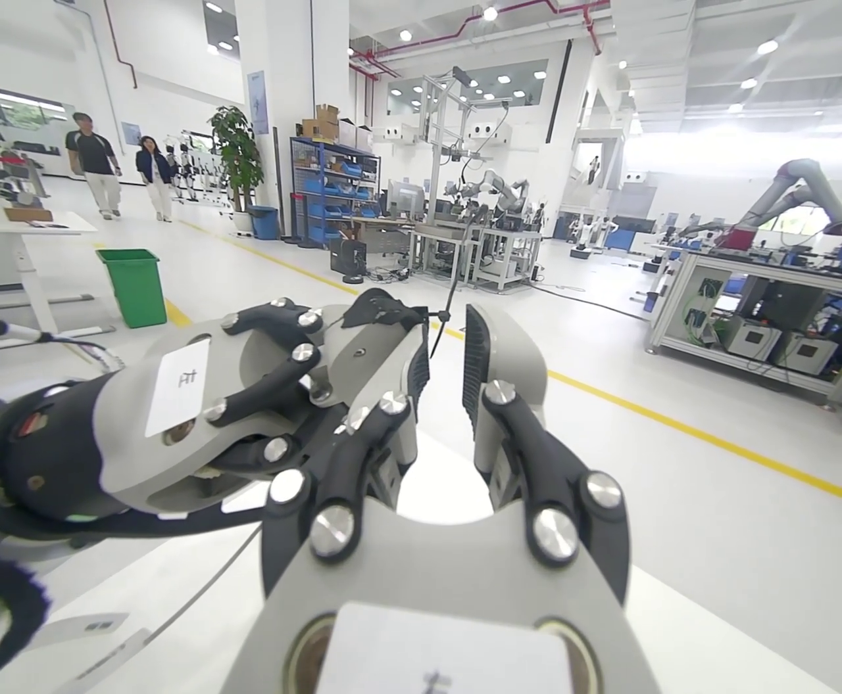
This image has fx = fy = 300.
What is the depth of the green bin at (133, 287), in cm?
191.8
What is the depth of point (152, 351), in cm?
12.9
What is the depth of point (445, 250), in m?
4.284
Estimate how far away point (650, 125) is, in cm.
565.1
